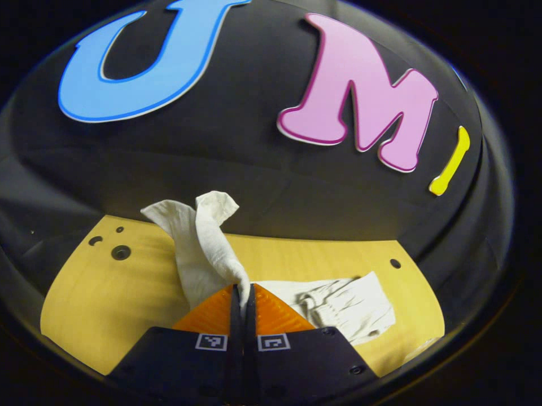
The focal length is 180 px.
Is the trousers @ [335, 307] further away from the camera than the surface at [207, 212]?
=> yes
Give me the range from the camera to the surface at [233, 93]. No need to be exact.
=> 8 inches
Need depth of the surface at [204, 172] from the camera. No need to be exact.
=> 11 inches
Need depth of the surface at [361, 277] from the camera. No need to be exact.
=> 17 inches
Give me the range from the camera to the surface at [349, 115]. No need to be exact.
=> 9 inches
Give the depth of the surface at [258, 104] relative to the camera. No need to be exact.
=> 8 inches
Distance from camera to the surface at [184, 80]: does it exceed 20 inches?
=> no
